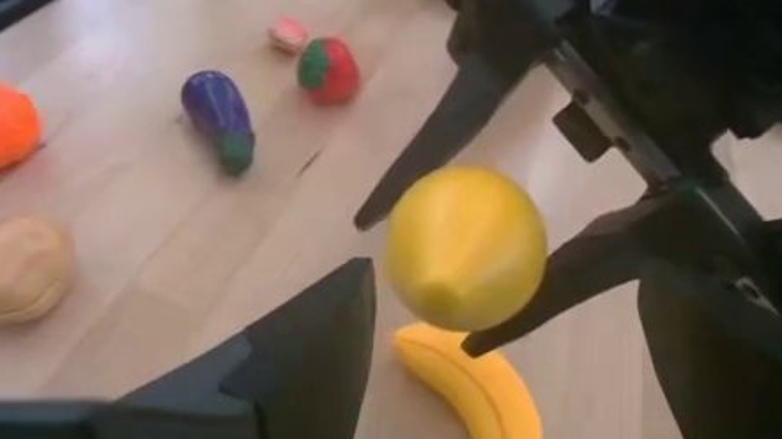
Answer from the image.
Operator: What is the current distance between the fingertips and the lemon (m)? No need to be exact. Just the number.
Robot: 0.03
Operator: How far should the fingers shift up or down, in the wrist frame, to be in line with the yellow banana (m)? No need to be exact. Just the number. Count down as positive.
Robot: 0.13
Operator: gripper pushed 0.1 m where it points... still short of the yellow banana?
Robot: yes
